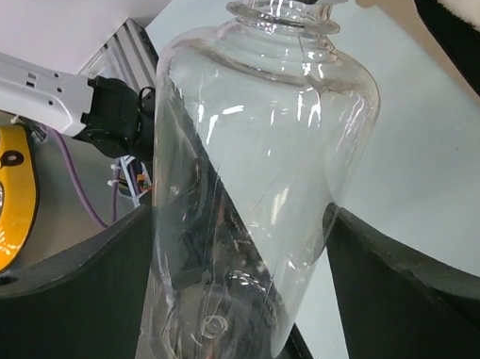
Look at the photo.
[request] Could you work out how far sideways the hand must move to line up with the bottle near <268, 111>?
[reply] right: 0.8 cm
